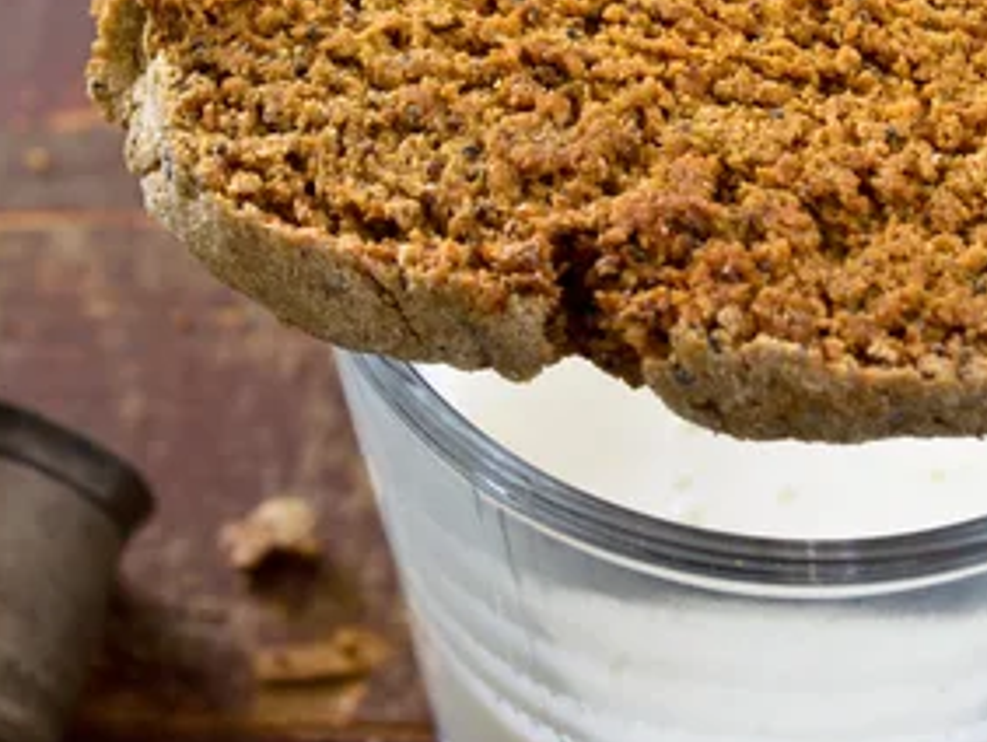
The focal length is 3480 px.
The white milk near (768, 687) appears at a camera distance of 30.9 cm.
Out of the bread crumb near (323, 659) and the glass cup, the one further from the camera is the bread crumb.
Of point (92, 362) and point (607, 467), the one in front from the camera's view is point (607, 467).
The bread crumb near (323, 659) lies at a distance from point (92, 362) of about 4.8 cm.
